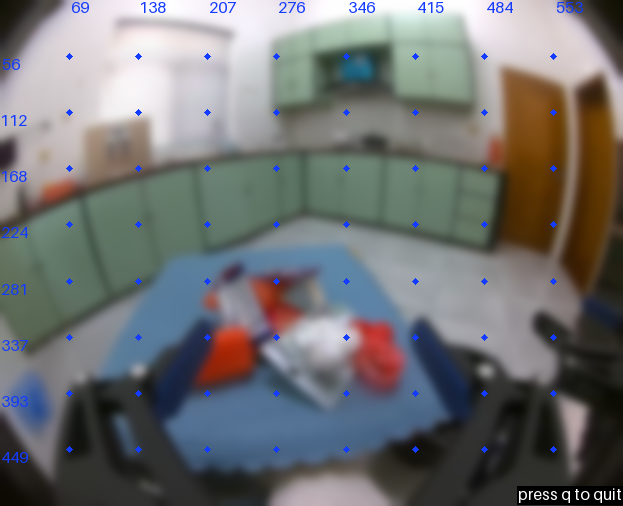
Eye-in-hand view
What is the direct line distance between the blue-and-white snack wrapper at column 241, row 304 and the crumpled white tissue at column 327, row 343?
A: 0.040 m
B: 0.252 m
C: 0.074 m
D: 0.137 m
D: 0.137 m
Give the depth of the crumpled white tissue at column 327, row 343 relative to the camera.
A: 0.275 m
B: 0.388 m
A: 0.275 m
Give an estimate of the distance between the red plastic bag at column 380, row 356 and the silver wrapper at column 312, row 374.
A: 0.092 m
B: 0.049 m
A: 0.092 m
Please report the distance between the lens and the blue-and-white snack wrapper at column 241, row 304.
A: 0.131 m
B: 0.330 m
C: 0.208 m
B: 0.330 m
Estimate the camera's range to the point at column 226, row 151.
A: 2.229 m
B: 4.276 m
A: 2.229 m
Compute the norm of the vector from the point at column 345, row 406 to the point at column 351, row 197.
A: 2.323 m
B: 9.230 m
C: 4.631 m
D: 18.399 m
A: 2.323 m
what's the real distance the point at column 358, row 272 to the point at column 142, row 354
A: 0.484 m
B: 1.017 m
A: 0.484 m
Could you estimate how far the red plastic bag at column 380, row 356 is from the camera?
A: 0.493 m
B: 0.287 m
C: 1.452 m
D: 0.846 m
B: 0.287 m
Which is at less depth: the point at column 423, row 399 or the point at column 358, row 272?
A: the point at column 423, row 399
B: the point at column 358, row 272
A: the point at column 423, row 399
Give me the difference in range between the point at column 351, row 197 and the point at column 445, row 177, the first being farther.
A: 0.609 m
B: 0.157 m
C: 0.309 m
A: 0.609 m
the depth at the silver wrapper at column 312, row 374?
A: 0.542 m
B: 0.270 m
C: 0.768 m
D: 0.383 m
B: 0.270 m
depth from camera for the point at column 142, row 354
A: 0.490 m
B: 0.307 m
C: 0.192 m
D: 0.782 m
B: 0.307 m
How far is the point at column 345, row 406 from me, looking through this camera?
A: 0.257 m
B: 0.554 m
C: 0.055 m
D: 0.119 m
A: 0.257 m
